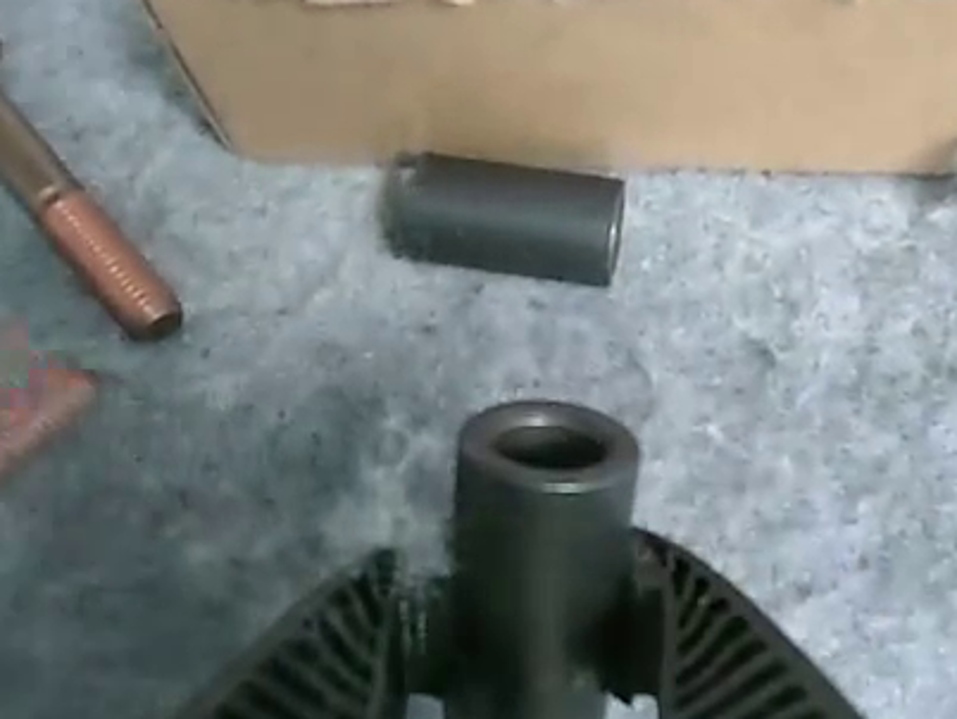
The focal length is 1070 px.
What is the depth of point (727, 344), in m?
0.171
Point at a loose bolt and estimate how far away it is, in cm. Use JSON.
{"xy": [27, 172], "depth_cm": 17.6}
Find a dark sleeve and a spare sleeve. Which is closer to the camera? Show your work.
Dark sleeve: at (543, 496), depth: about 10.2 cm
Spare sleeve: at (508, 217), depth: about 16.6 cm
Compare the depths: 10.2 < 16.6
Answer: dark sleeve
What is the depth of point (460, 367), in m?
0.170
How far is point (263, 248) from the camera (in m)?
0.179
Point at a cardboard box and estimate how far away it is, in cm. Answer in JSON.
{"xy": [705, 65], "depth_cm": 15.8}
